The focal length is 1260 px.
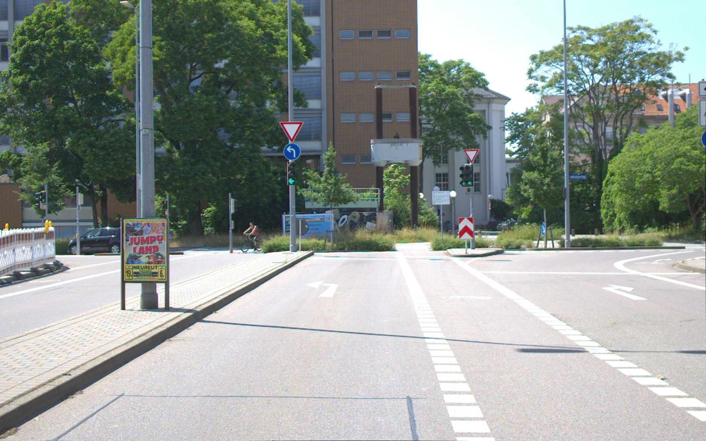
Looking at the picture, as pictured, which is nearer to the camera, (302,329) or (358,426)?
(358,426)

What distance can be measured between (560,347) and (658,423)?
17.9 feet

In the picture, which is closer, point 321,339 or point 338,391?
point 338,391

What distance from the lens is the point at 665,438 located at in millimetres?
8686

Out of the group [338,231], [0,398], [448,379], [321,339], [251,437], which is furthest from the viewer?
[338,231]

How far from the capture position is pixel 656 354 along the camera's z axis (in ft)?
46.8

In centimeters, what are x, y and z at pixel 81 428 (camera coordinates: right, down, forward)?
(-190, 149, 889)

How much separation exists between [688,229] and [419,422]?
7337 cm

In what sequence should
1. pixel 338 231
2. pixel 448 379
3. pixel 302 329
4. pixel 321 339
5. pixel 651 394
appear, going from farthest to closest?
pixel 338 231 > pixel 302 329 > pixel 321 339 > pixel 448 379 > pixel 651 394

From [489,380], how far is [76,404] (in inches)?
153

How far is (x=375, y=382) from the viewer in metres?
11.5

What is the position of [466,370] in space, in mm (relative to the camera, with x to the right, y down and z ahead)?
(1138, 1513, 12369)

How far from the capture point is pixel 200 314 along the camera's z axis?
56.5 feet

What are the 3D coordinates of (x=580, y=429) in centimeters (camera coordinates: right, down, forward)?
(166, 153, 908)

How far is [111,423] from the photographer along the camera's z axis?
922 cm

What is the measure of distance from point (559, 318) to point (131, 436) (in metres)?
11.3

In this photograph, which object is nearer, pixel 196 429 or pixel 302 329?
pixel 196 429

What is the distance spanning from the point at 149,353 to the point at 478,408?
14.4ft

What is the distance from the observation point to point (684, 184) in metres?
72.2

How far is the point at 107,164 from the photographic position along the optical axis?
79368 millimetres

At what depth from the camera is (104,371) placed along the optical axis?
11169 millimetres

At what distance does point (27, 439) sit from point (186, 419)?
1.25 m

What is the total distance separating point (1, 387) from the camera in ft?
32.7
